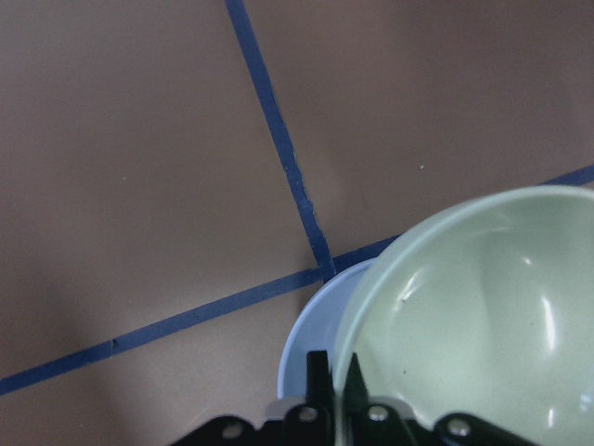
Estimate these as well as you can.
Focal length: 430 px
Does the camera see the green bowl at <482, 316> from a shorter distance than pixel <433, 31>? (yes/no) yes
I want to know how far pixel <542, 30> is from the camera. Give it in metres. 0.25 metres, roughly.
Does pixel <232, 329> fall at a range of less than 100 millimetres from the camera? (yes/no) no
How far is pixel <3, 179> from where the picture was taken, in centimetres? I'd estimate 25 centimetres.
